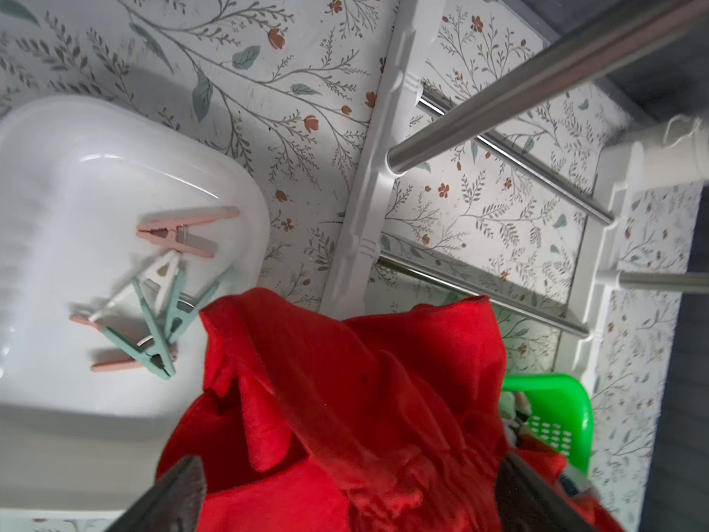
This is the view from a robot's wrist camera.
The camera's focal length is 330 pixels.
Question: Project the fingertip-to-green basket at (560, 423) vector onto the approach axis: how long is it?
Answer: about 21.4 cm

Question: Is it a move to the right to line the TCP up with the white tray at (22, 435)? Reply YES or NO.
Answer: NO

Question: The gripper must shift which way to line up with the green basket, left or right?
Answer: right

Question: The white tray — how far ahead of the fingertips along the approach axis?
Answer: about 10.5 cm

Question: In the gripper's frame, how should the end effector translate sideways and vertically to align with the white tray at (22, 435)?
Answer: left: 23.8 cm, down: 11.1 cm

